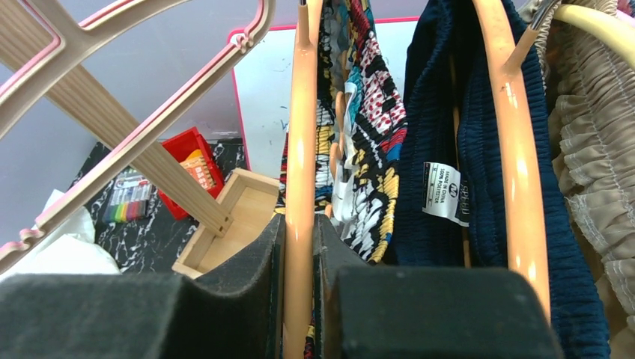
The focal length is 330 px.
Operator: Guess how far pixel (205, 175) is from the lens. [centimeters]
Robot: 72.4cm
Operator: Quick one: depth of pixel (486, 48)? [centimeters]
Robot: 13.8cm
Operator: Pixel (469, 45): less than 8cm from camera?
Robot: No
Operator: Under 8.5cm from the camera, pixel (469, 140)?
Robot: No
Operator: Need to know if pixel (73, 132) is further from the camera than pixel (147, 206).
Robot: Yes
Operator: Range to pixel (220, 48)? [centimeters]
Robot: 62.7cm
